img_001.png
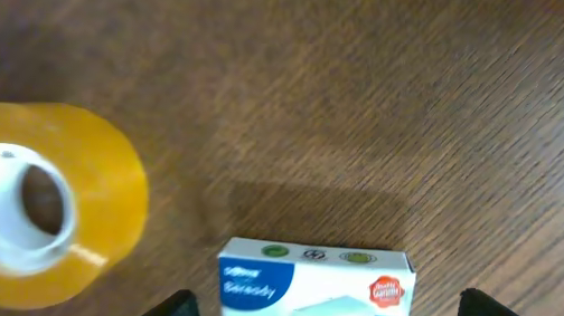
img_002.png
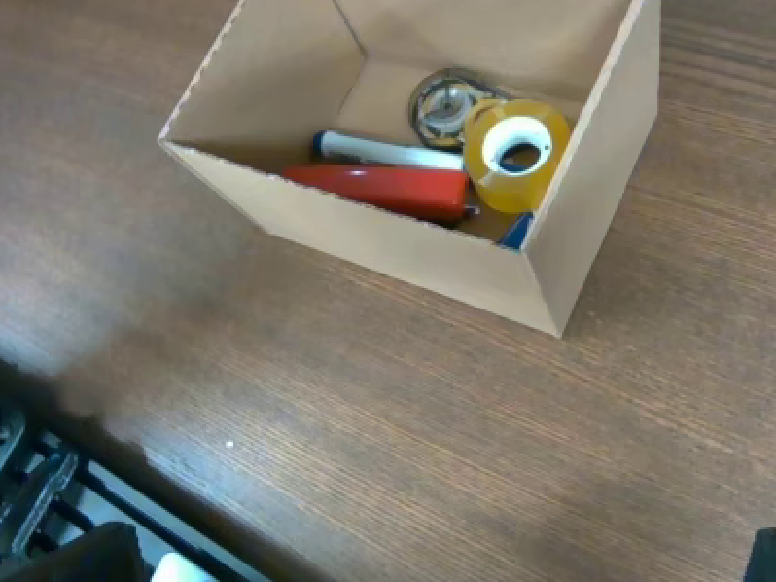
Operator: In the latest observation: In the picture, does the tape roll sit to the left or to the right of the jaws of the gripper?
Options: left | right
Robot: right
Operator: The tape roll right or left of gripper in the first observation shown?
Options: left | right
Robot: left
